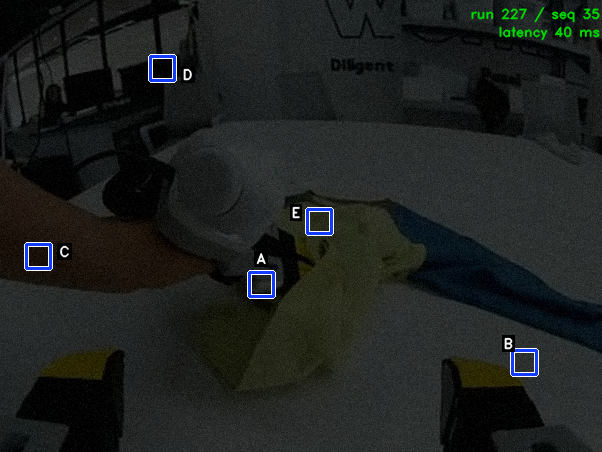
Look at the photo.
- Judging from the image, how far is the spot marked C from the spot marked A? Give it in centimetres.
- About 17 cm apart.
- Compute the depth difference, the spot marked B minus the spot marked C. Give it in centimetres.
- It's 7 cm farther away.
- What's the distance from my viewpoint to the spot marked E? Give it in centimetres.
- That's 45 cm.
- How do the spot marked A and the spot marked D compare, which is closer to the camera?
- The spot marked A, by the look of it.
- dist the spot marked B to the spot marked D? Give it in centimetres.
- Roughly 368 cm.
